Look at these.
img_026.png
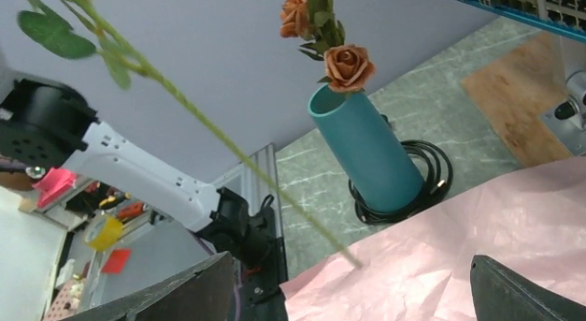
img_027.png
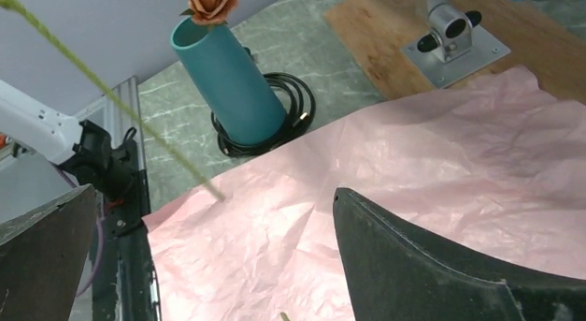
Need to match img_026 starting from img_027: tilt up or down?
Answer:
up
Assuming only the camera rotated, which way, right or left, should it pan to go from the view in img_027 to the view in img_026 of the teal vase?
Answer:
left
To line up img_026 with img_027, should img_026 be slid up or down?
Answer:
up
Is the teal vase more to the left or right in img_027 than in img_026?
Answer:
left
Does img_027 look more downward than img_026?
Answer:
yes
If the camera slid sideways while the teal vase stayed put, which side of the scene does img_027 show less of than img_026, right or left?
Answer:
left
